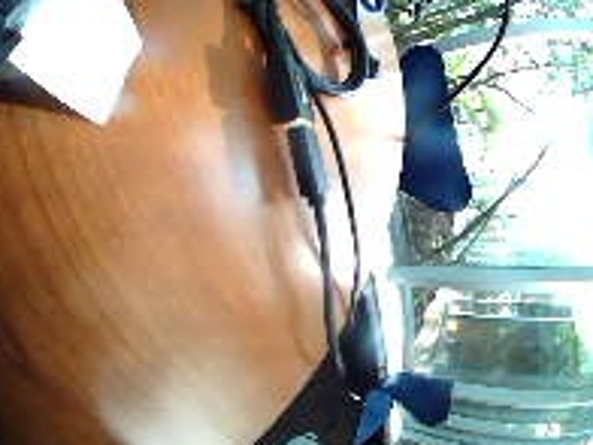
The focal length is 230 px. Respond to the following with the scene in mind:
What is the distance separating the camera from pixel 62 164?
43mm

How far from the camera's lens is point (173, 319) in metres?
0.070

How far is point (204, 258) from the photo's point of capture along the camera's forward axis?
77mm

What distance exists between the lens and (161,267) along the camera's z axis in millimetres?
67

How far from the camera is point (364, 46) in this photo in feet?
0.455

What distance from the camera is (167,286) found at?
0.068 m

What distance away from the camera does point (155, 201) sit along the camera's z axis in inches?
2.54

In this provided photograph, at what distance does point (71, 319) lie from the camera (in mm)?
46
